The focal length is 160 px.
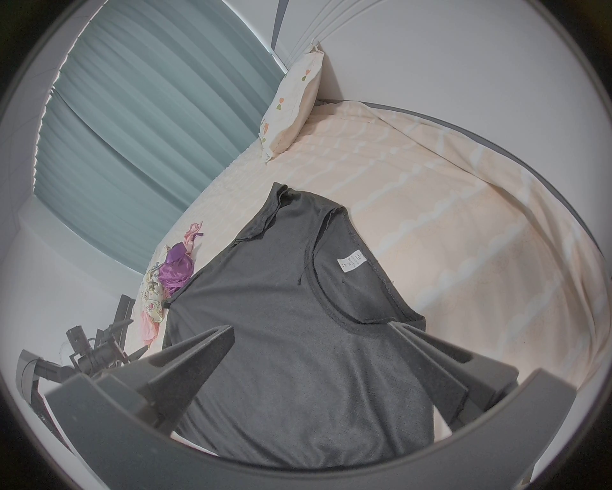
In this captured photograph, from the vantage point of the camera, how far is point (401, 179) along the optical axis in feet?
0.711

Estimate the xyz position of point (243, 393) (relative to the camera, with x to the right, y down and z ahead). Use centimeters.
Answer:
(-8.5, 20.4, 17.2)

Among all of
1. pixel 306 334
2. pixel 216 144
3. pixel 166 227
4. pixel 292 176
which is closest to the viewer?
pixel 306 334

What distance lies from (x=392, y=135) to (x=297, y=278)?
1.099ft

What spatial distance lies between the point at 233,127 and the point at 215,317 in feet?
4.926

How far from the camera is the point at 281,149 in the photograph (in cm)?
51.6

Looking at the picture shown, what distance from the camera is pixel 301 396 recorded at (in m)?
0.138

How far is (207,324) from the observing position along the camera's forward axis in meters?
0.275

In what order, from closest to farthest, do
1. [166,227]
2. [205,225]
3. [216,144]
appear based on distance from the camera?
[205,225] → [216,144] → [166,227]

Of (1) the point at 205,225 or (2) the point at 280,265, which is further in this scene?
(1) the point at 205,225

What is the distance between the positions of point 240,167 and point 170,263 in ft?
1.892

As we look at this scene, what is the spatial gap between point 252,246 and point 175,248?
35.9 centimetres

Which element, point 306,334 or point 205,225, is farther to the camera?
point 205,225

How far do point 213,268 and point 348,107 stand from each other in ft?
2.035

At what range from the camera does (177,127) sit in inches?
38.86

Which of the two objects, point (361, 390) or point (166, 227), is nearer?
point (361, 390)

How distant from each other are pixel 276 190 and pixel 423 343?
33.7 centimetres

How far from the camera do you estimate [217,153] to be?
4.177 ft

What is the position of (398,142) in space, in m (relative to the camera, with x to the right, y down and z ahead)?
(0.178, -0.196, 0.260)

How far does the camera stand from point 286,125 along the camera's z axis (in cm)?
46.0

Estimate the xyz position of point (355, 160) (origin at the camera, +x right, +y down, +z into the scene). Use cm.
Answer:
(10.0, -16.9, 30.1)

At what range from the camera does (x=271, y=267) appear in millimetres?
262

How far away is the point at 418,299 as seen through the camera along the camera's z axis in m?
0.133
